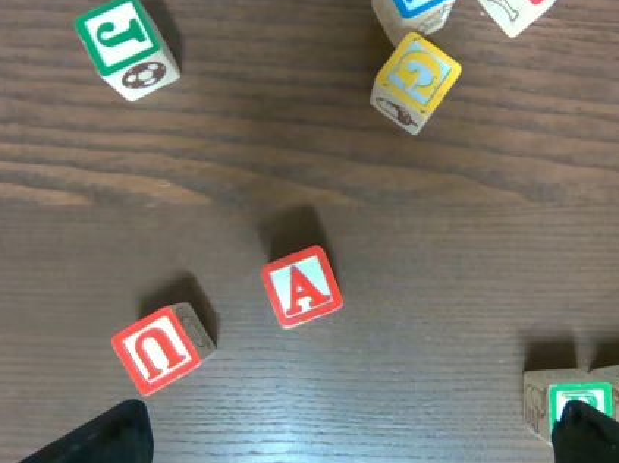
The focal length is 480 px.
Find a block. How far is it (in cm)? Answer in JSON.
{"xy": [119, 34], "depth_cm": 21.1}
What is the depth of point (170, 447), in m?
0.238
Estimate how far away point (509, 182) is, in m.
0.249
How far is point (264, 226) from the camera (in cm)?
24.3
